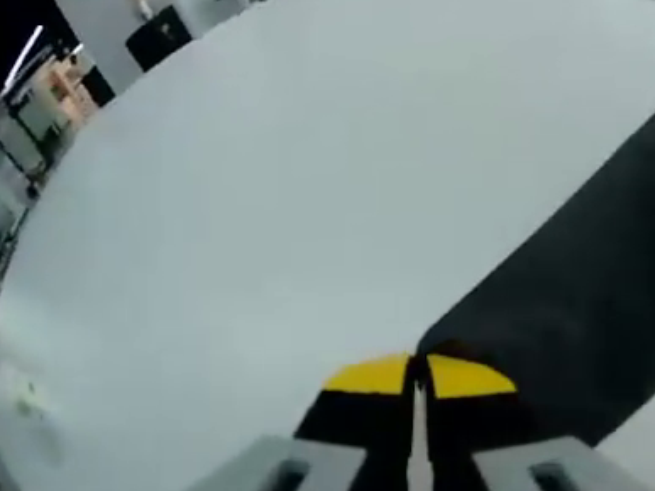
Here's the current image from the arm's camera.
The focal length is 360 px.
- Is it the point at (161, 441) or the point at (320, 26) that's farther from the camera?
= point at (320, 26)
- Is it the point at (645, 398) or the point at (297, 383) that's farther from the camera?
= point at (297, 383)
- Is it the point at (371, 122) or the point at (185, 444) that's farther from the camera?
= point at (371, 122)
